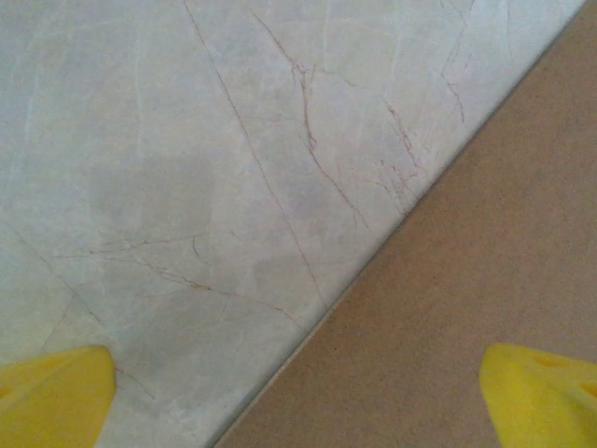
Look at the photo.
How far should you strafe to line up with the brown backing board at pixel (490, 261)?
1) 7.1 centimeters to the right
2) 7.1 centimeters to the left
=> 1)
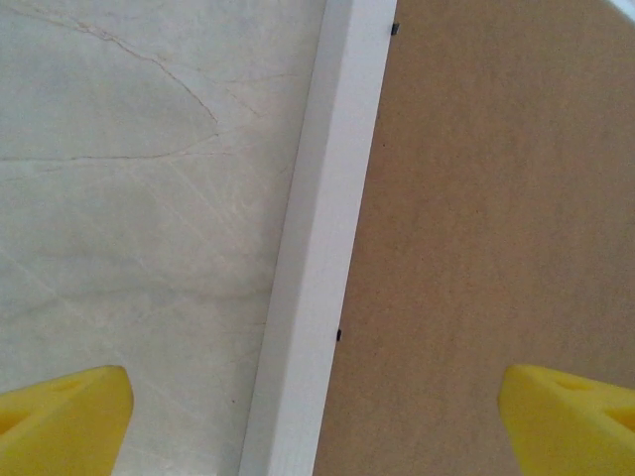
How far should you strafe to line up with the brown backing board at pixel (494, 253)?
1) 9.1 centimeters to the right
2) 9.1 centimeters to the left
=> 1)
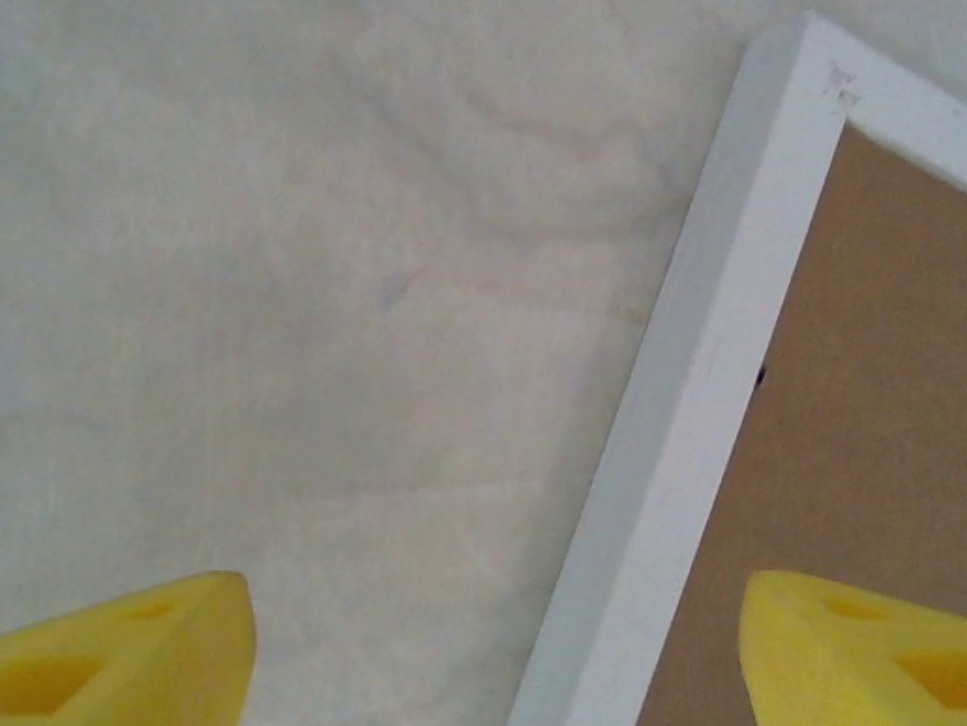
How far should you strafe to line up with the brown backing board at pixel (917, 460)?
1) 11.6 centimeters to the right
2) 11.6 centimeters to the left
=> 1)
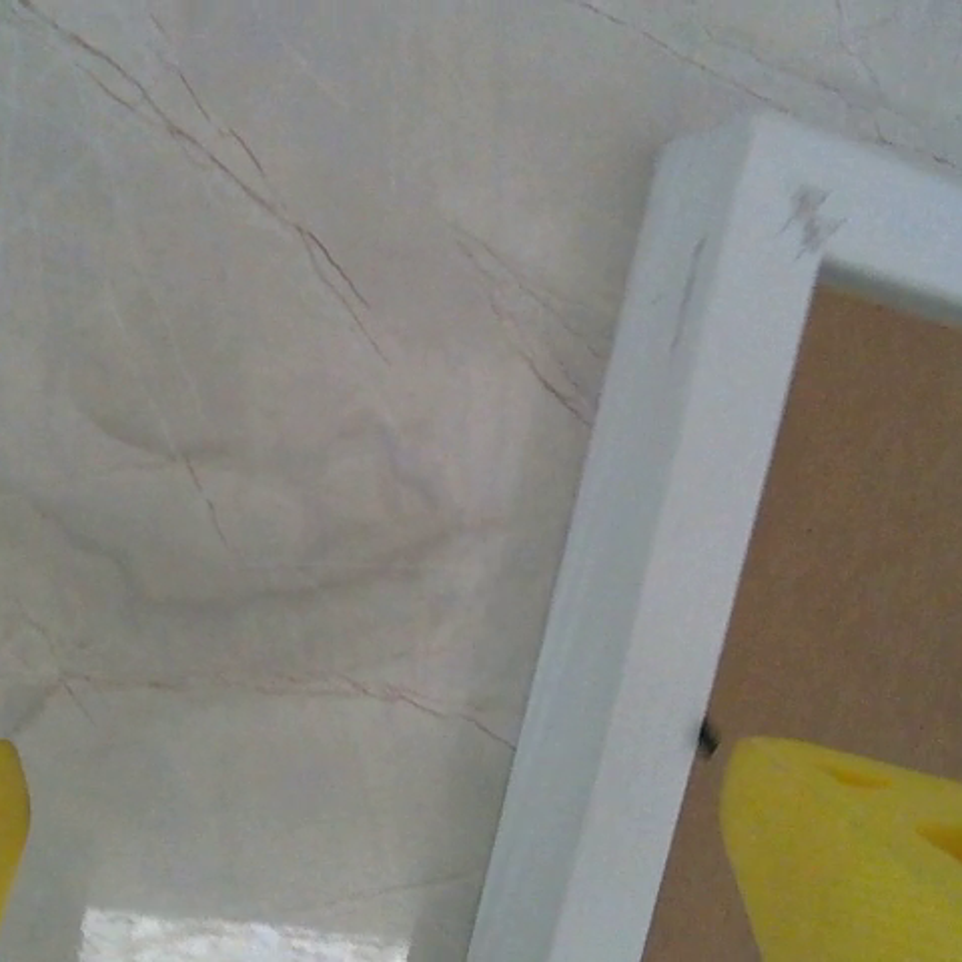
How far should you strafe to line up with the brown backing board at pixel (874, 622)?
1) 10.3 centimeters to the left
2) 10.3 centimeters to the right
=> 2)
